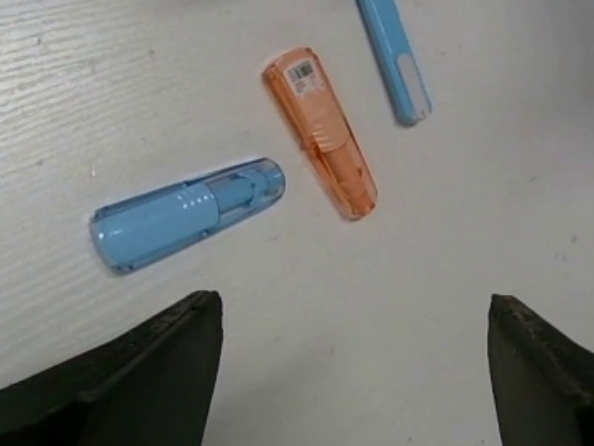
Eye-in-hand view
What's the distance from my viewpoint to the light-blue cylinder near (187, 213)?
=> 10.7 in.
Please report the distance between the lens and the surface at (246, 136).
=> 11.8 in.
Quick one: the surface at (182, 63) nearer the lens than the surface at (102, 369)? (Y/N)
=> N.
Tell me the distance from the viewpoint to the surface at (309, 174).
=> 12.4 in.
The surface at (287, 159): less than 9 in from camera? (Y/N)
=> N.
